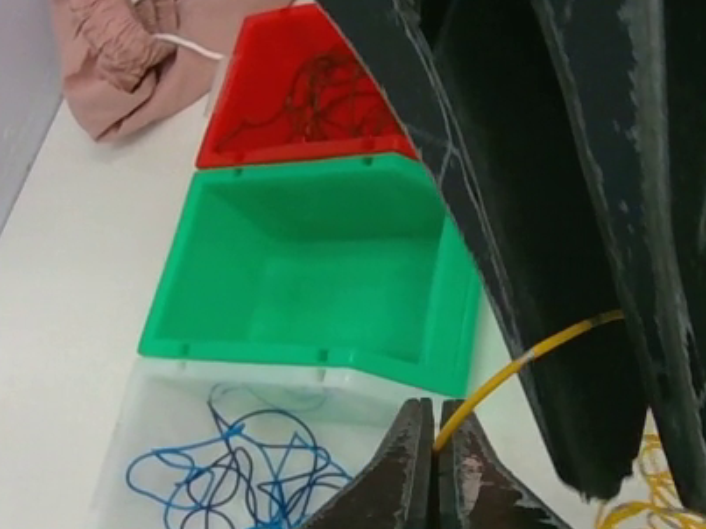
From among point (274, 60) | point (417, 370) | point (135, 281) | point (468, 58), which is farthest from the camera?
point (135, 281)

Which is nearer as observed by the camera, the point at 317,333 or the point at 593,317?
the point at 593,317

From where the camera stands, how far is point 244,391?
42.6cm

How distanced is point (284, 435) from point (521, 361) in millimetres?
356

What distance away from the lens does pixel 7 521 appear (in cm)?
54.4

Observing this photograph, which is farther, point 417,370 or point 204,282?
point 204,282

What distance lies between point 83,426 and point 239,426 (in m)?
0.15

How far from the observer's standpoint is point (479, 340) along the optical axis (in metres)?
0.43

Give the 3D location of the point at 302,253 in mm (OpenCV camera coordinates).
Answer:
(-32, -7, 515)

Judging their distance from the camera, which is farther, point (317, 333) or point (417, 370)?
point (317, 333)

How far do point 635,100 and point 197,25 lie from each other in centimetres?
59.2

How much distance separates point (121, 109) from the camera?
2.041 feet

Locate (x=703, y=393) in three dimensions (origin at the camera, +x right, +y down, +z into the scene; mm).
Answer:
(43, 16, 87)

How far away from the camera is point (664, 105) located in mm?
86

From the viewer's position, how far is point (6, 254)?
0.68 metres

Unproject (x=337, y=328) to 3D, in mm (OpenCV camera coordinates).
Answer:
(-9, 40, 476)

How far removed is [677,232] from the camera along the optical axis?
0.09 m

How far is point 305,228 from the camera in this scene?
1.635ft

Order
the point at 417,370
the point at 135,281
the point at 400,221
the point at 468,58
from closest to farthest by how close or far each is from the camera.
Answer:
the point at 468,58 < the point at 417,370 < the point at 400,221 < the point at 135,281

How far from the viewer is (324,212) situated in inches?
18.58

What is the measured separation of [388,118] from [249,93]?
91 millimetres

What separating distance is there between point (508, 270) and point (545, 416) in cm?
2.3

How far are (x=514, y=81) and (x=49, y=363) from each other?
21.47 inches
